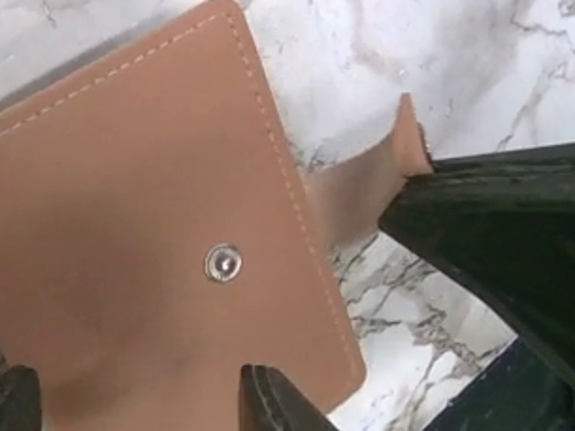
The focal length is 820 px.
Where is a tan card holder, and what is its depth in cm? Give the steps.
Position in the image: (138, 223)
Opposite edges: (6, 355), (424, 146)
Size in pixels = √((424 − 6)² + (355 − 146)²) = 467 px
Actual size ≈ 9.7 cm
Depth = focal length × actual size / size in pixels = 820 × 9.7 / 467 = 17.0 cm
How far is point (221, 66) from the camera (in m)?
0.166
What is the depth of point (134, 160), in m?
0.164
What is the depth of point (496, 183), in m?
0.161
